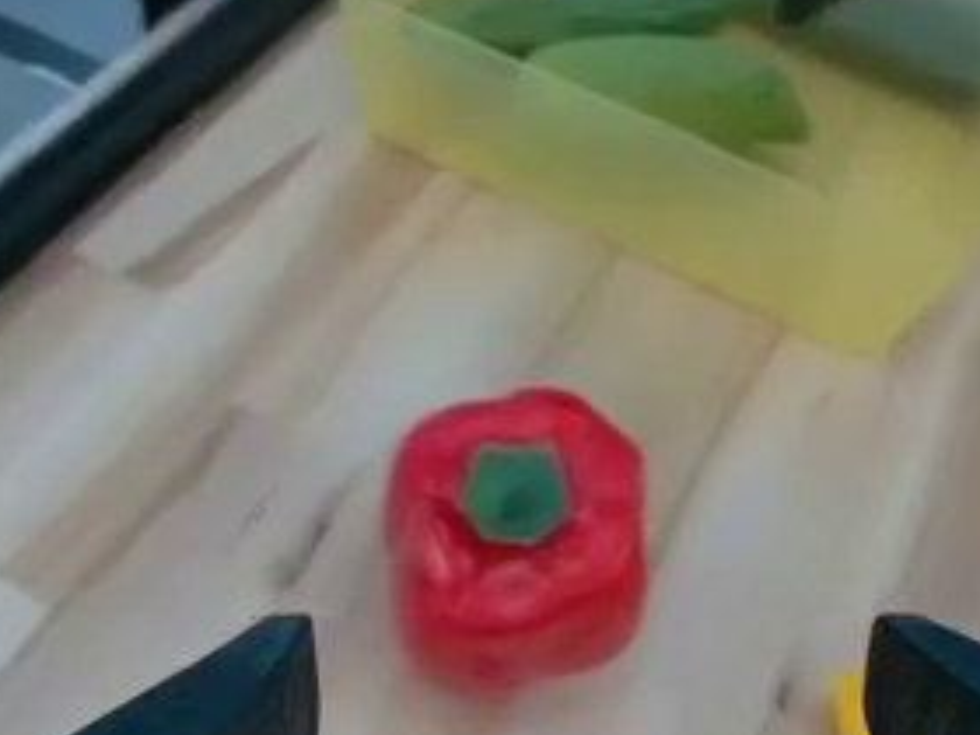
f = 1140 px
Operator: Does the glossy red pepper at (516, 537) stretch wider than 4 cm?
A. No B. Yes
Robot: B
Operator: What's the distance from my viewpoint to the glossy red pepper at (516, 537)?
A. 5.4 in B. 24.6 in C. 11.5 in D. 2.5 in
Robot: C
